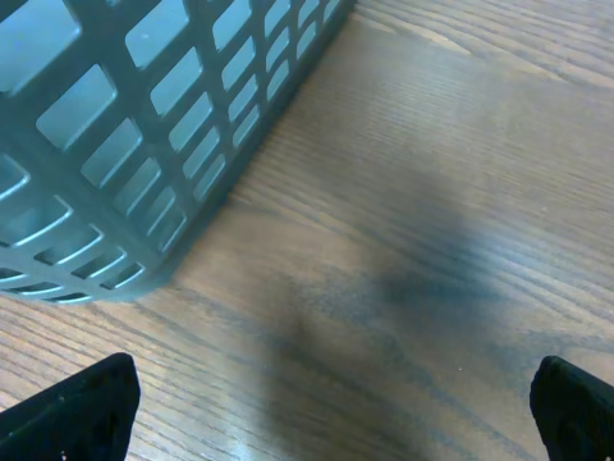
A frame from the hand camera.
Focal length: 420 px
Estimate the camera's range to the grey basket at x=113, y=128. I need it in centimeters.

12.9

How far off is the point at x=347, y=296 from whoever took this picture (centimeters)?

23.1

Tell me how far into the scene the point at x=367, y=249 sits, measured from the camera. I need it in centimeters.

24.2

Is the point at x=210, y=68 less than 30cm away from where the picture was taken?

yep

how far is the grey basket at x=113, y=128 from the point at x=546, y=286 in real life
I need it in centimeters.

22.9

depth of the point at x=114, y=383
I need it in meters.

0.093

